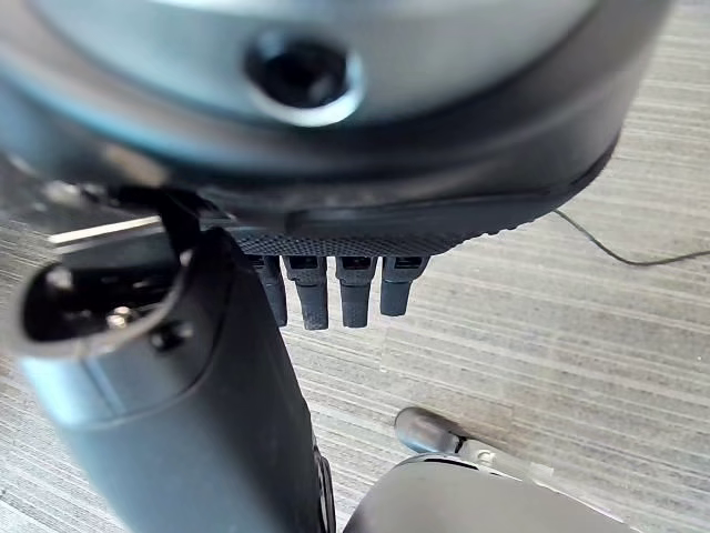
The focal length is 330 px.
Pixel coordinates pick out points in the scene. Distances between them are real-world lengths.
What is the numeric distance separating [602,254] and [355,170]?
0.643m

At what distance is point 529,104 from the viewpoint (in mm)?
54

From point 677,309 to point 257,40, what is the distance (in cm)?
70.0

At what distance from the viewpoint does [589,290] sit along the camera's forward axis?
552 mm

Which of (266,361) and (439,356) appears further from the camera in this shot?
(439,356)

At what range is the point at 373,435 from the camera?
611mm

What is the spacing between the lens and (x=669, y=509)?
47.0 centimetres

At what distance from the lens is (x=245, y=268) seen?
65 millimetres

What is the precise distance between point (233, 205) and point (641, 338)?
2.189 feet

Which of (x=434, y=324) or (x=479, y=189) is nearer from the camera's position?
(x=479, y=189)

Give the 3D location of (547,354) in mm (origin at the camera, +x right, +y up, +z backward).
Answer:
(319, -127, -554)

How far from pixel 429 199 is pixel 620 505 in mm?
677

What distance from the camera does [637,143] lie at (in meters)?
0.632

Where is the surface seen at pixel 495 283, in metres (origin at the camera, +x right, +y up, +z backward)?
(0.250, -0.010, -0.594)

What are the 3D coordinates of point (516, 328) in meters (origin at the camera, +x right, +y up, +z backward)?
(0.277, -0.086, -0.573)

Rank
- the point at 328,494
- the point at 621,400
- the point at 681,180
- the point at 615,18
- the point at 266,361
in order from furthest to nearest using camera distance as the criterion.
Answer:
the point at 681,180 → the point at 621,400 → the point at 328,494 → the point at 266,361 → the point at 615,18

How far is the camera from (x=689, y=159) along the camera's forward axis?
604 mm

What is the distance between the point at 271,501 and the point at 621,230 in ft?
2.478

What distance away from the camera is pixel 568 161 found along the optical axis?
6.3cm

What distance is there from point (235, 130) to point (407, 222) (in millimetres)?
36

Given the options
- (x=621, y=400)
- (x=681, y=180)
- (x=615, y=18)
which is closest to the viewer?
(x=615, y=18)

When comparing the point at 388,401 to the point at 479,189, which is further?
the point at 388,401

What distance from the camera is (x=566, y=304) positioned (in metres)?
0.558
